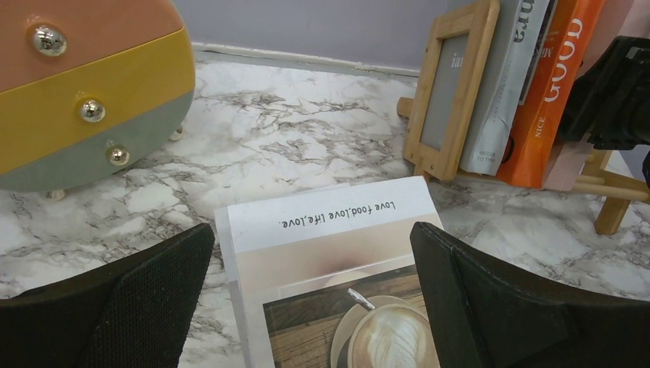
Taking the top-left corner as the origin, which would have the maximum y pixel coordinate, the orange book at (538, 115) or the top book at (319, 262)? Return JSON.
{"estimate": "the top book"}
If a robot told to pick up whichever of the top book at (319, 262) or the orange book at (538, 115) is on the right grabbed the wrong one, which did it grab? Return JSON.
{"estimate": "the top book"}
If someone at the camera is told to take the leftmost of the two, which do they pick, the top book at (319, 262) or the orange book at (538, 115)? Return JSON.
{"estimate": "the top book"}
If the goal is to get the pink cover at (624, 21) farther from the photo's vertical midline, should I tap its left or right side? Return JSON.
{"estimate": "left"}
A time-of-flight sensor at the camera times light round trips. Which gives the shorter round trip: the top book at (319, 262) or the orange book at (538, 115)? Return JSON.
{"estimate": "the top book"}
